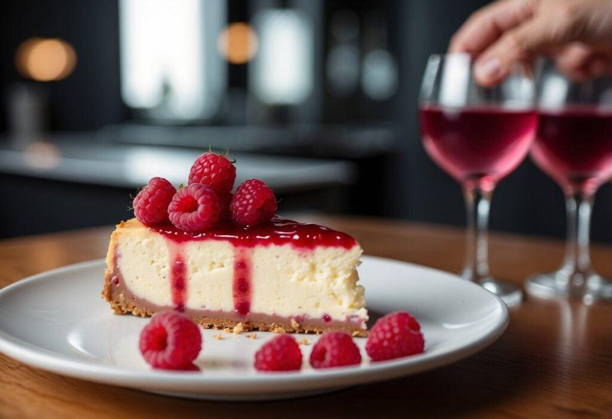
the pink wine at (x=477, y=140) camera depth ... 0.809 metres
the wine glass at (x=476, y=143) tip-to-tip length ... 0.175 metres
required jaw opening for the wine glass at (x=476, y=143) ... 0.078 metres
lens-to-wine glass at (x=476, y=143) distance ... 0.811 metres
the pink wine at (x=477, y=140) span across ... 0.078 metres
